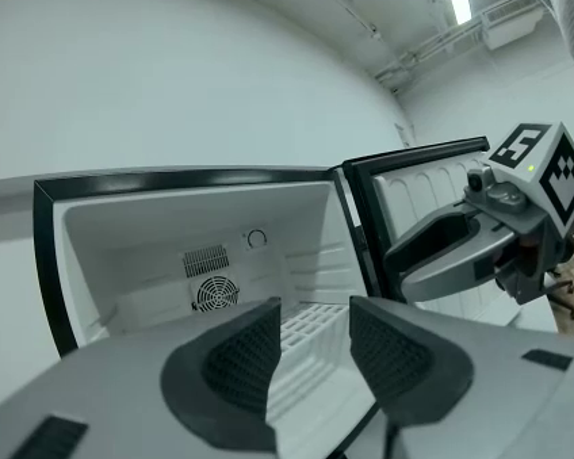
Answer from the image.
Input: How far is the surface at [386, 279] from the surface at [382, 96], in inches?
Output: 127.0 inches
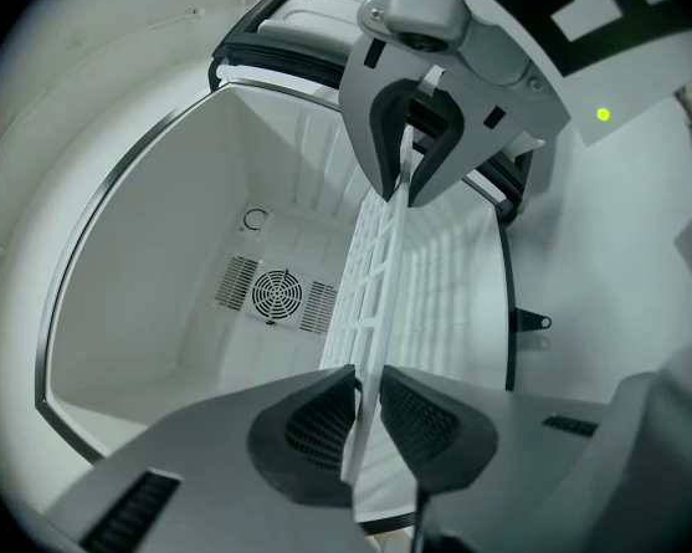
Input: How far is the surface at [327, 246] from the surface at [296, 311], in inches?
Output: 5.3 inches
